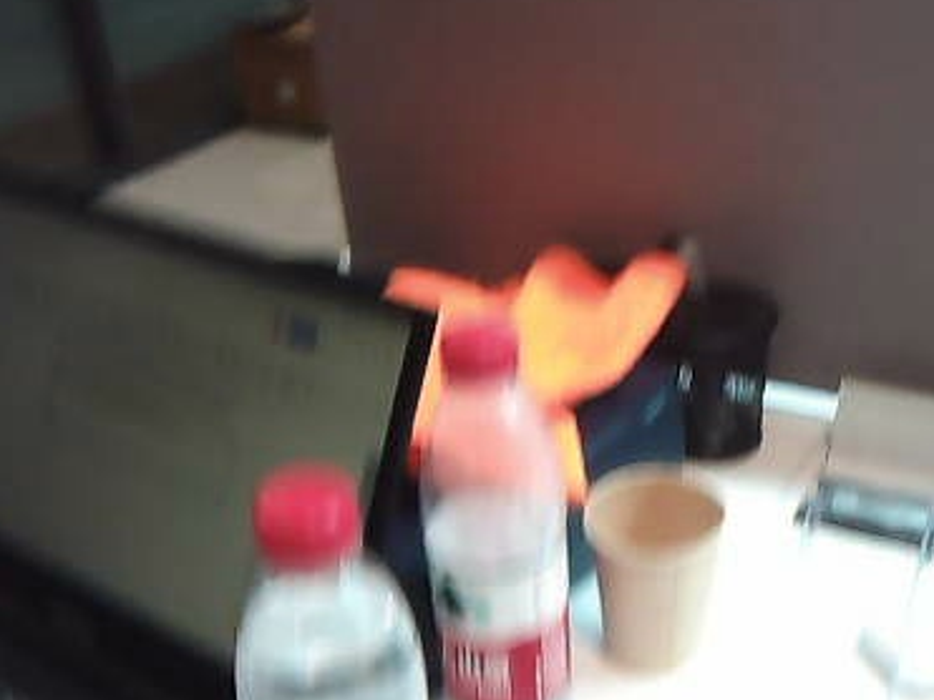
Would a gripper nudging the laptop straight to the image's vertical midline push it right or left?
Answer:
right
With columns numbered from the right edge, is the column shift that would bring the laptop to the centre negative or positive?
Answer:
negative
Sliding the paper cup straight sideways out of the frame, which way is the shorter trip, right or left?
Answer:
right
